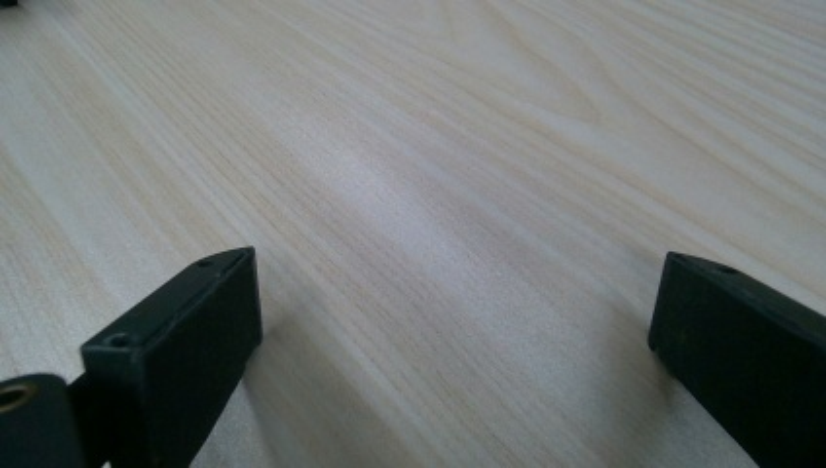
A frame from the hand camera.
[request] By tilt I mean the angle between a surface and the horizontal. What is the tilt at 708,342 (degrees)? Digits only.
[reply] 83
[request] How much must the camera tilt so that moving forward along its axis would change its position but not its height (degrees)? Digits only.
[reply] 63
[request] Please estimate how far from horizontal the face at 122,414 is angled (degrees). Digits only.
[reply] 38
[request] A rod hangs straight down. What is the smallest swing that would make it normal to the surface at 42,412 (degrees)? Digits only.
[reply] 46
